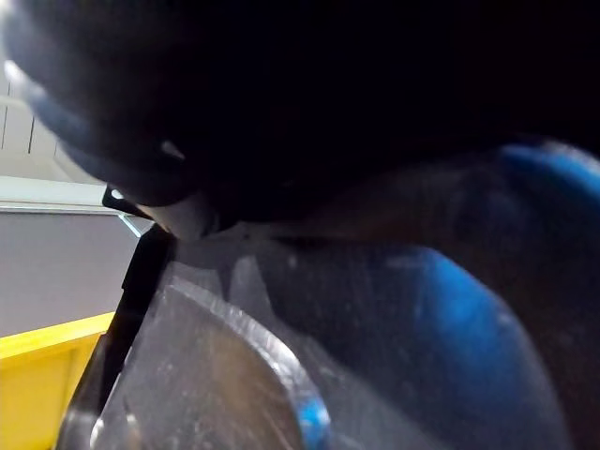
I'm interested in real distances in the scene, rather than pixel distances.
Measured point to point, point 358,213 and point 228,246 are 6.0cm apart.
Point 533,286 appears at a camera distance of 7.6cm.
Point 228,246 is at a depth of 13.1cm.
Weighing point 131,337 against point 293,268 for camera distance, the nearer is point 293,268.
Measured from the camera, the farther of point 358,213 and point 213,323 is point 213,323.
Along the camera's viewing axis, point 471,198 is 8.4cm out.
